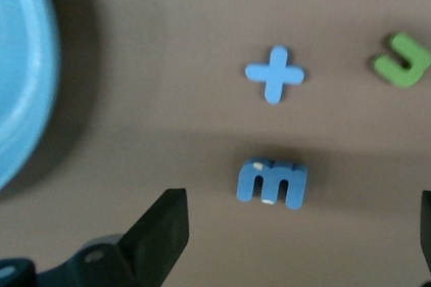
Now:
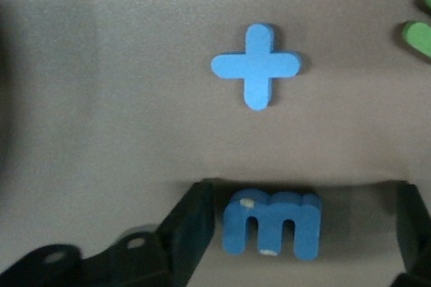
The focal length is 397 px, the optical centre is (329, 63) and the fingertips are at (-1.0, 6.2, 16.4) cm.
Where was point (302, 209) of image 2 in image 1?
[294, 173]
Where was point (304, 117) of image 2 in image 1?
[303, 111]
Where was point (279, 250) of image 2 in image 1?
[275, 201]
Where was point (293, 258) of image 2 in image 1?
[284, 207]
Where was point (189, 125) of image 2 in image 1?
[224, 108]
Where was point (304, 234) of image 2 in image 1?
[294, 190]
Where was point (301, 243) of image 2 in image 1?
[291, 197]
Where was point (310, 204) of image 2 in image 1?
[300, 170]
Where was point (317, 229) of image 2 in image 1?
[303, 188]
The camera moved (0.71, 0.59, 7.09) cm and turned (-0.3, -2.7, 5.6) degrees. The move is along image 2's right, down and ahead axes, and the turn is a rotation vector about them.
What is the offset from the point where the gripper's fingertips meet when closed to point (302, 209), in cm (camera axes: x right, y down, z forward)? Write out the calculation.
Match in image 1: (294, 173)
Lens distortion: small
Corrected for the turn = (294, 173) rotated by (0.3, 2.7, -5.6) degrees = (324, 172)
Parallax in y = 172 - 209 = -37 px
Pixels from centre = 172 - 63 = 109 px
Depth = (focal length * move down - pixels from centre * move ahead) / parallax = (397 * 0.59 - 109 * 7.09) / (-37) = (234.23 - 772.81) / (-37) = -538.58 / (-37) = 14.6 cm
Right of the camera = (x - centre x) * depth / focal length = (302 - 329) * 14.6 / 397 = -1.0 cm
Down from the camera = (y - centre y) * depth / focal length = (209 - 63) * 14.6 / 397 = 5.4 cm
From the fingertips = (right, down, depth) - fingertips = (-1.0, 5.4, 14.6) - (-1.0, 6.2, 16.4) = (0.0, -0.8, -1.8) cm
Between the fingers? yes
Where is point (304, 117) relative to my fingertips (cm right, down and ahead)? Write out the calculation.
Match in image 1: (303, 111)
Lens distortion: small
Corrected for the turn = (303, 111) rotated by (0.3, 2.7, -5.6) degrees = (326, 110)
Parallax in x = 326 - 304 = 22 px
Pixels from centre = 326 - 329 = -3 px
Depth = (focal length * move right - pixels from centre * move ahead) / parallax = (397 * 0.71 - (-3) * 7.09) / 22 = (281.87 - (-21.27)) / 22 = 303.14 / 22 = 13.8 cm
Right of the camera = (x - centre x) * depth / focal length = (304 - 329) * 13.8 / 397 = -0.9 cm
Down from the camera = (y - centre y) * depth / focal length = (117 - 63) * 13.8 / 397 = 1.9 cm
From the fingertips = (right, down, depth) - fingertips = (-0.9, 1.9, 13.8) - (-1.0, 6.2, 16.4) = (0.1, -4.3, -2.6) cm
Between the fingers? no
